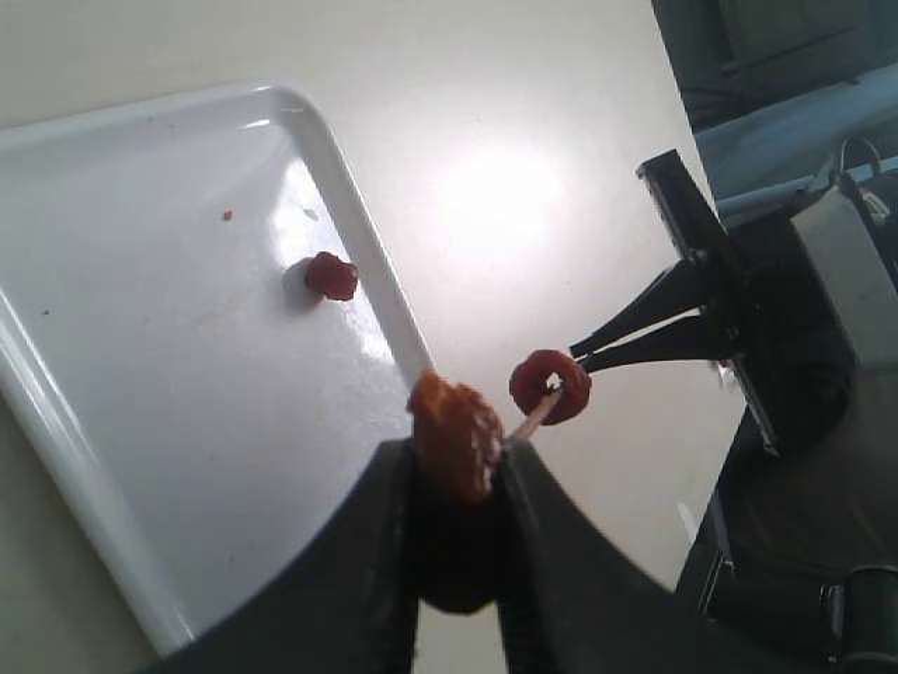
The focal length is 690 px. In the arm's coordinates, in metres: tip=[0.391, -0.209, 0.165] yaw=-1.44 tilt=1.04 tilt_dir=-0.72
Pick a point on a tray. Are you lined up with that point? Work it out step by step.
Tray: pixel (84, 462)
Spot straight below the gripper: (12, 485)
Offset right in the picture ~ 0.021 m
Offset up in the picture ~ 0.008 m
Picture right, in the arm's axes = (cos(yaw), sin(yaw)) = (cos(-1.44), sin(-1.44)) = (0.130, -0.991)
Picture up, in the arm's axes = (-sin(yaw), cos(yaw)) = (0.991, 0.130)
Move = offset right * picture right + offset up * picture up = 0.021 * (0.130, -0.991) + 0.008 * (0.991, 0.130) = (0.011, -0.020) m
New position = tip + move = (0.391, -0.209) + (0.011, -0.020) = (0.402, -0.229) m
Length of the move = sqrt(0.011**2 + (-0.020)**2) = 0.023 m
Lined up (within 0.02 m)? 0.023 >= 0.02, so no
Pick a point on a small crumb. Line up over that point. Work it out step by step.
Small crumb: pixel (226, 214)
Spot straight below the gripper: (12, 485)
Offset right in the picture ~ 0.070 m
Offset up in the picture ~ 0.118 m
Picture right, in the arm's axes = (cos(yaw), sin(yaw)) = (cos(-1.44), sin(-1.44)) = (0.130, -0.991)
Picture up, in the arm's axes = (-sin(yaw), cos(yaw)) = (0.991, 0.130)
Move = offset right * picture right + offset up * picture up = 0.070 * (0.130, -0.991) + 0.118 * (0.991, 0.130) = (0.126, -0.054) m
New position = tip + move = (0.391, -0.209) + (0.126, -0.054) = (0.517, -0.263) m
Length of the move = sqrt(0.126**2 + (-0.054)**2) = 0.137 m
Already lined up (within 0.02 m)? 0.137 >= 0.02, so no
